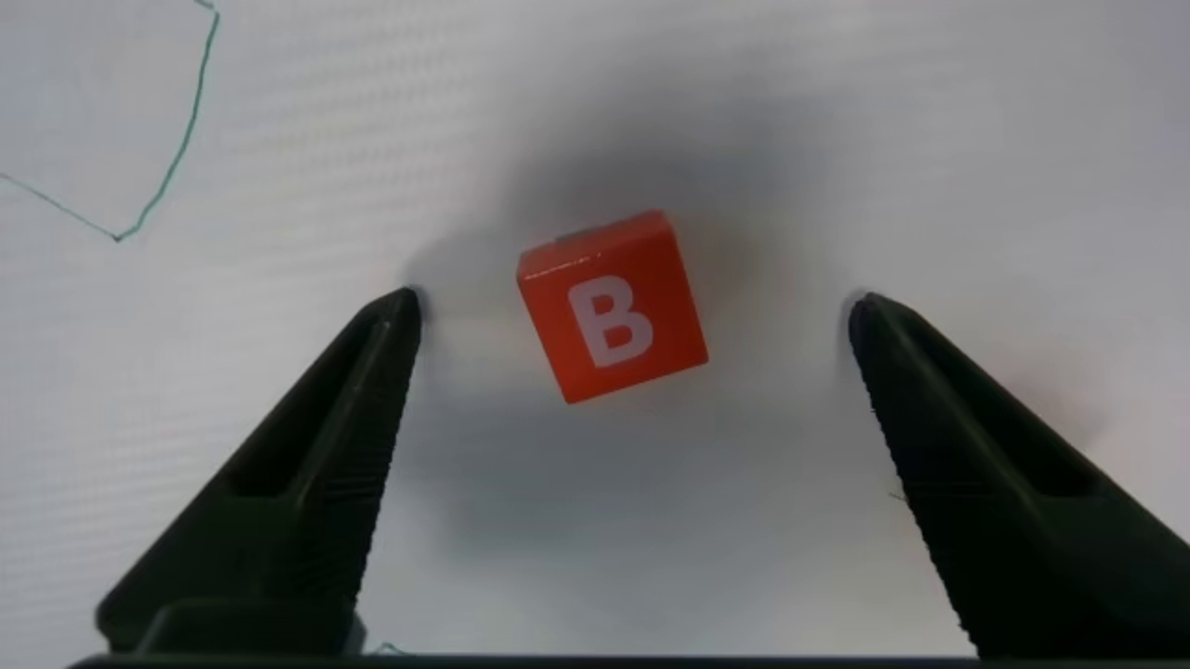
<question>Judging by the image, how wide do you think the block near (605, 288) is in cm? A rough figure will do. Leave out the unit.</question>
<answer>3</answer>
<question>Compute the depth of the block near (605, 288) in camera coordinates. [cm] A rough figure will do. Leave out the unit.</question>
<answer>11</answer>
